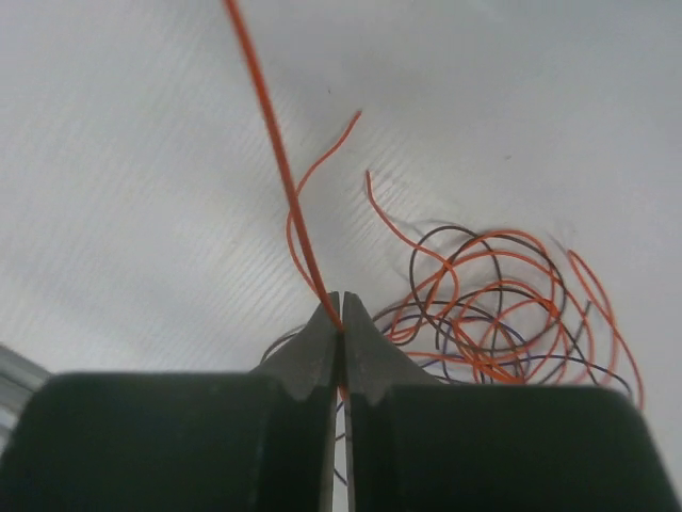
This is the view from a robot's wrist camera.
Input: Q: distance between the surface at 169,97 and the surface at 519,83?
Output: around 7.2 inches
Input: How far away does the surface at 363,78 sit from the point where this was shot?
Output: around 8.4 inches
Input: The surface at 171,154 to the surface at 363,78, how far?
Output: around 4.3 inches
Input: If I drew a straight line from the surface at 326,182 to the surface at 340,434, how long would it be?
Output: around 6.3 inches
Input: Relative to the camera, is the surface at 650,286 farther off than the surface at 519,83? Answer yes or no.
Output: yes
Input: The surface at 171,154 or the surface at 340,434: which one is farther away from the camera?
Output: the surface at 340,434
